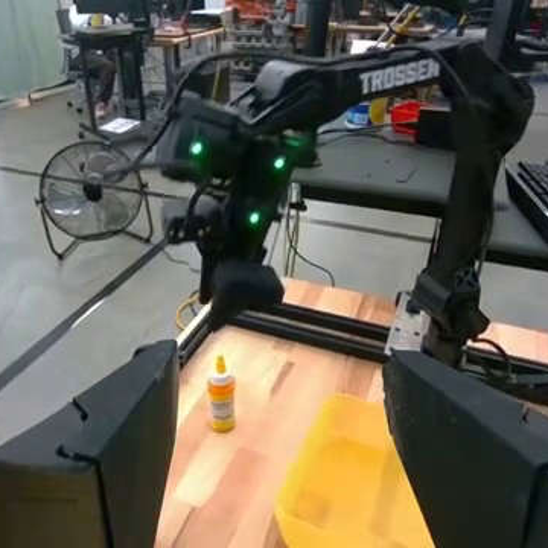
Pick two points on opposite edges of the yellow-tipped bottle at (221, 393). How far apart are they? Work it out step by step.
Real size ~ 9.8 cm
Opposite edges: (221, 356), (221, 431)
Size in pixels = 431 - 356 = 75 px
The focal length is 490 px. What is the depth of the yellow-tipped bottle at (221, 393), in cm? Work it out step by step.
Depth = focal length * real size / size in pixels = 490 * 9.8 / 75 = 64.0 cm
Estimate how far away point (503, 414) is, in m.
0.073
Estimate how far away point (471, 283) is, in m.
0.645
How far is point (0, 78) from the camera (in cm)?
508.9
